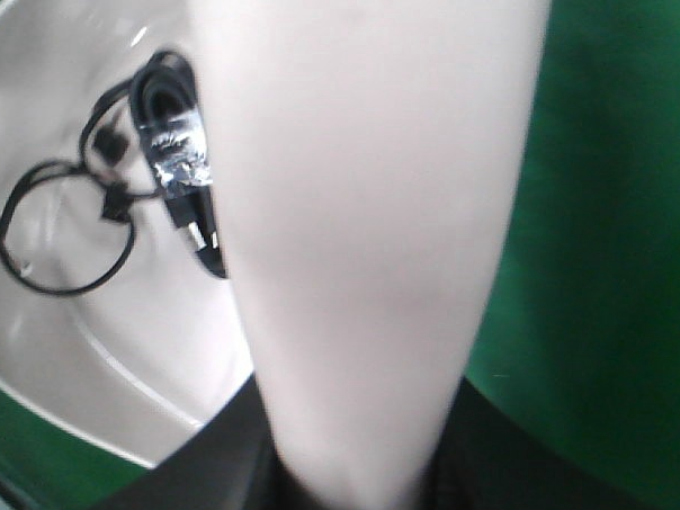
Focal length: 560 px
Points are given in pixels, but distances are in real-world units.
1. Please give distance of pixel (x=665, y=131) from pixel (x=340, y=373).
It's about 22.0 centimeters.
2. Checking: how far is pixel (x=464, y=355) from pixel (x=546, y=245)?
approx 20.1 centimeters
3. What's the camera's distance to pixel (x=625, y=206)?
Close to 25.3 centimeters.
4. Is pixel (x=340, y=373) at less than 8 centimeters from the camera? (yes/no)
No
